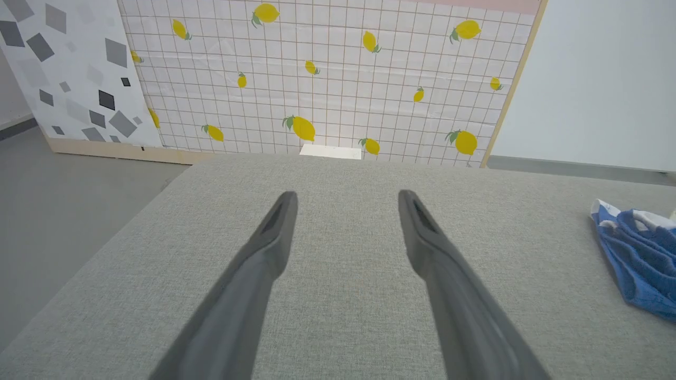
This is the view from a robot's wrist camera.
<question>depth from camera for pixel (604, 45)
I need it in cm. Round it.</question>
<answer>Depth: 89 cm.</answer>
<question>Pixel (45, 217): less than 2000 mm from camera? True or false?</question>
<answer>true</answer>
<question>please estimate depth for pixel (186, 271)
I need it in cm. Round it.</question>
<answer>Around 25 cm.</answer>
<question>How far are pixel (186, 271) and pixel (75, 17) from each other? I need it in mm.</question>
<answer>Roughly 1073 mm.</answer>
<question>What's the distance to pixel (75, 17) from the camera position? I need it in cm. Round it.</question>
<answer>Maybe 79 cm.</answer>
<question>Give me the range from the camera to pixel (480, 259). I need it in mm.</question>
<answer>Looks like 270 mm.</answer>
